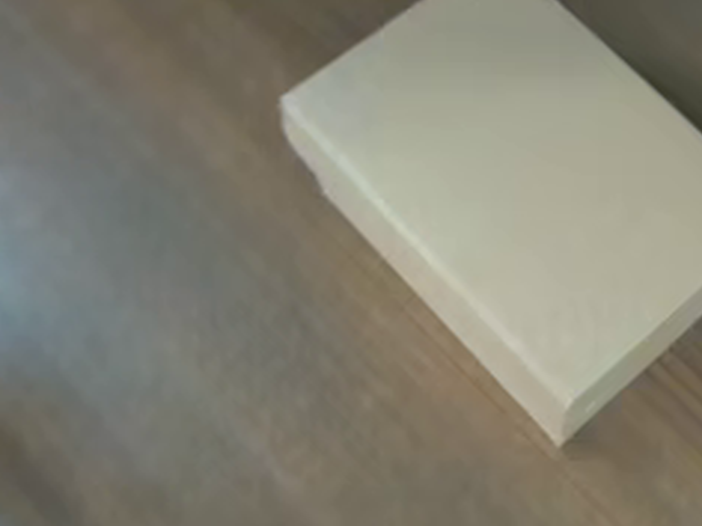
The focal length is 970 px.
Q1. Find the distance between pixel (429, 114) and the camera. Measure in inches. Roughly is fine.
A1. 18

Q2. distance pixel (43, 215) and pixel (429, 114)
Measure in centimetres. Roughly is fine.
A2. 24

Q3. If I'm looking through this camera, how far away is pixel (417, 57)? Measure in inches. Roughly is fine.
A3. 18

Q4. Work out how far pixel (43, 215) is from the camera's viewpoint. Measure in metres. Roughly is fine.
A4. 0.58

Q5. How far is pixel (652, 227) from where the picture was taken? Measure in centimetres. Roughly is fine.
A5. 41

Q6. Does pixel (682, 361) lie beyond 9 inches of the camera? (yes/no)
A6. Yes.

